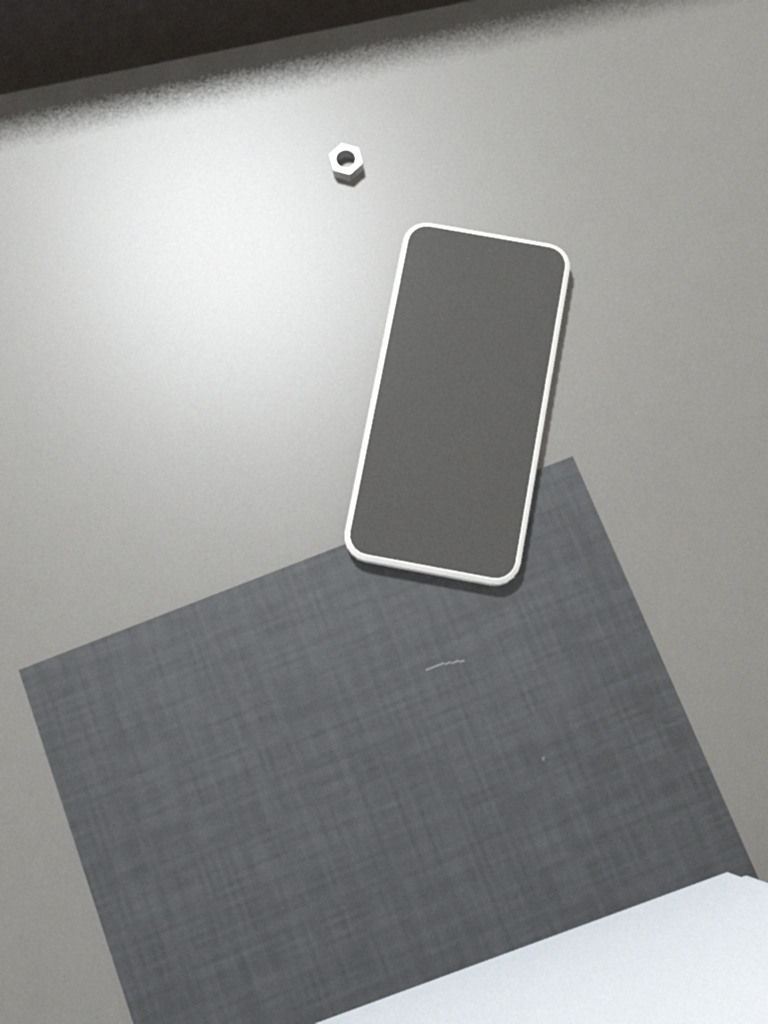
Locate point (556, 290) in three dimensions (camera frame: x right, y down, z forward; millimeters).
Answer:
(72, -93, 478)

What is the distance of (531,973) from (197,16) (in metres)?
0.469

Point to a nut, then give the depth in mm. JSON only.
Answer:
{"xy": [345, 153], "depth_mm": 498}

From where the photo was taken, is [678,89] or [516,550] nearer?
[516,550]

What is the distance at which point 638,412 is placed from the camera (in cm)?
47.7

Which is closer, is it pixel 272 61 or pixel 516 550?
pixel 516 550

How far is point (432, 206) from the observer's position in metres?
0.496

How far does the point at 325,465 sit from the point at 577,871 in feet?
0.619

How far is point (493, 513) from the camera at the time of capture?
0.459m

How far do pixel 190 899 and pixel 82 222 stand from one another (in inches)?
11.24

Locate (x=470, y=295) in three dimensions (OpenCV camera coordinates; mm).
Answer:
(36, -91, 478)

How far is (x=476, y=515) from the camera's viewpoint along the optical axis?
459mm

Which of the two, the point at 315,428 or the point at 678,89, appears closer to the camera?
the point at 315,428

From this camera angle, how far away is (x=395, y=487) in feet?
1.514

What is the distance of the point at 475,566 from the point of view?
45.5cm

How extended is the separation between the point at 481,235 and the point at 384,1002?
1.008 feet

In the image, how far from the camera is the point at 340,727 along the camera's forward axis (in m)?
0.450

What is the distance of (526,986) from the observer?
0.372m
